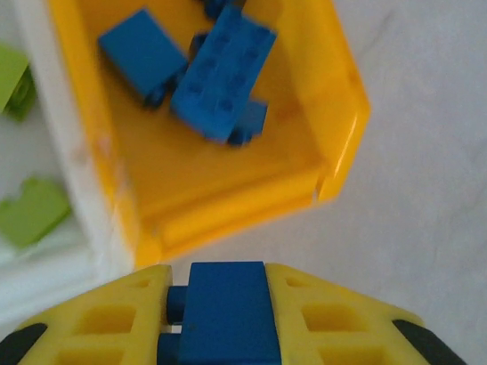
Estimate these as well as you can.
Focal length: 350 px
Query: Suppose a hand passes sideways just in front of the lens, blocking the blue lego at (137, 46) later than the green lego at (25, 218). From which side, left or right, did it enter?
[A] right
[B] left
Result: [B]
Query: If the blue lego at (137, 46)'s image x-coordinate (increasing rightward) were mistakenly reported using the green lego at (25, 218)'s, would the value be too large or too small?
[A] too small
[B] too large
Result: [A]
